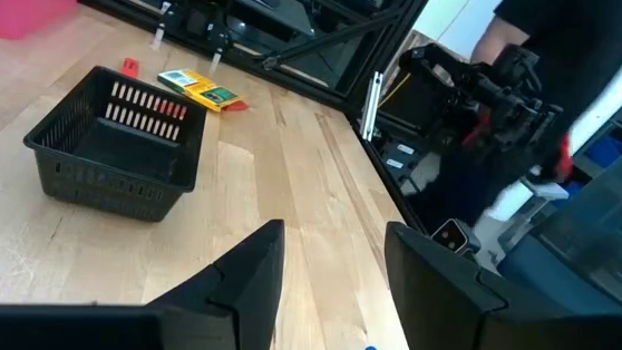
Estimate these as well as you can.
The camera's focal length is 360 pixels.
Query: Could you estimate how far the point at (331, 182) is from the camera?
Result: approx. 52.2 centimetres
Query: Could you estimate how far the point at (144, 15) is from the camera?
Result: approx. 66.5 centimetres
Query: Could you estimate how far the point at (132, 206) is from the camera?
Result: approx. 27.9 centimetres
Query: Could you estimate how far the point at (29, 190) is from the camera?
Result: approx. 26.5 centimetres
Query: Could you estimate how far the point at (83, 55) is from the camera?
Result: approx. 46.6 centimetres
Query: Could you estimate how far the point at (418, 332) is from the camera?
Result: approx. 8.3 centimetres
